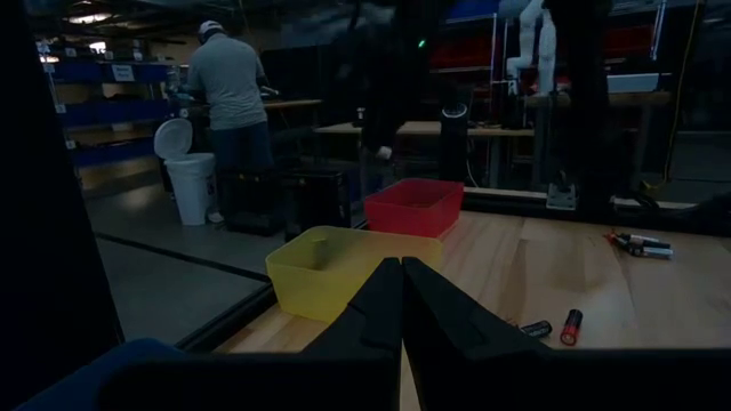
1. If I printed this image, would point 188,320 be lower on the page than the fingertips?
yes
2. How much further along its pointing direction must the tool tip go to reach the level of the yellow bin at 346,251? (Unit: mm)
~348 millimetres
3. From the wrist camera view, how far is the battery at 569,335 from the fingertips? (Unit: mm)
~333 millimetres
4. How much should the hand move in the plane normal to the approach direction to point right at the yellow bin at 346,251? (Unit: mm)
40 millimetres to the left, 166 millimetres down
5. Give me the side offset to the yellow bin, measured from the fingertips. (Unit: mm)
40 millimetres to the left
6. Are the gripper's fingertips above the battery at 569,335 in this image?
yes
